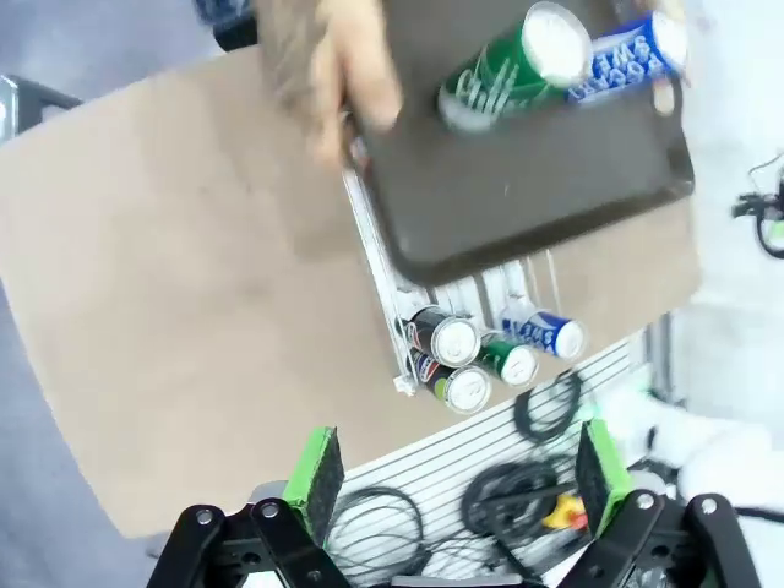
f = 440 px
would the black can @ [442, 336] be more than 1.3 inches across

yep

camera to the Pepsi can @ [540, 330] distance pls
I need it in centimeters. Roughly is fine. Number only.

55

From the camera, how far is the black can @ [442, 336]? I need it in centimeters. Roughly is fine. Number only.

46

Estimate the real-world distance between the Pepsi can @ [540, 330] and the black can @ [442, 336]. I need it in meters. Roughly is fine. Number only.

0.16

